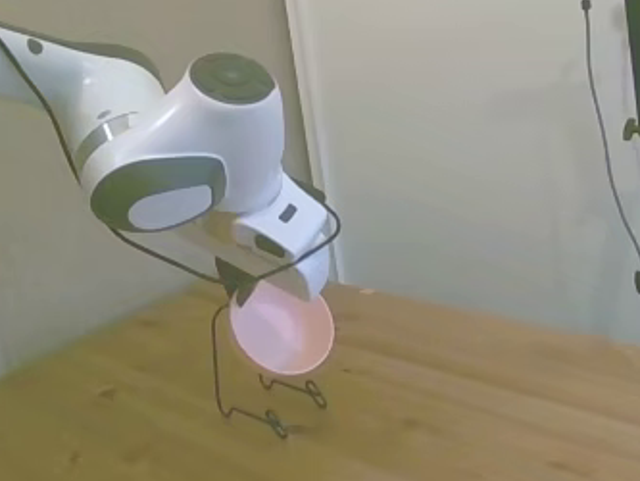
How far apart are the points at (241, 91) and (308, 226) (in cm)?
16.6
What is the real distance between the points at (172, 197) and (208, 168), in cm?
3.7
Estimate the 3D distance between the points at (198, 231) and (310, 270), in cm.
13.4
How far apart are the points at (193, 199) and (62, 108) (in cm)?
14.5
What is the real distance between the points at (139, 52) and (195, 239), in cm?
21.2
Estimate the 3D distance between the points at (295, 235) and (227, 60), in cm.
17.7
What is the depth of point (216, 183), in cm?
62.5
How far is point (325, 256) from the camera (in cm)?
75.3
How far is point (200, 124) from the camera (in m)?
0.601
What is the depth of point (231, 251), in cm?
77.6
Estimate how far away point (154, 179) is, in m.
0.594
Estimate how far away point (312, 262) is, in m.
0.731
